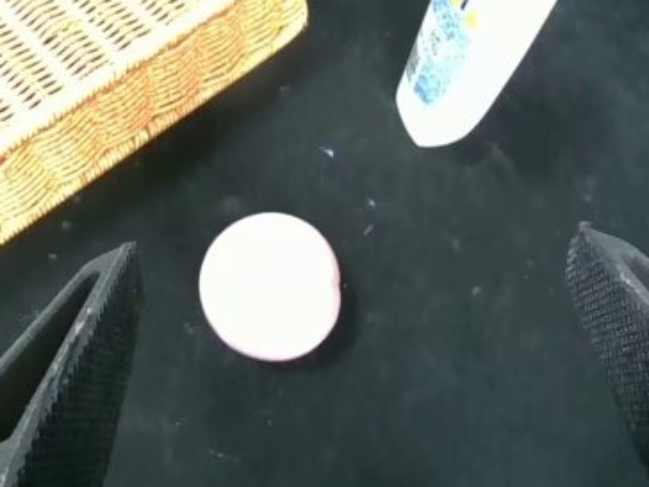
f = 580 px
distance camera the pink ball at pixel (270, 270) 26.0 centimeters
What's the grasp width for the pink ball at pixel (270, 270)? 6.3 centimeters
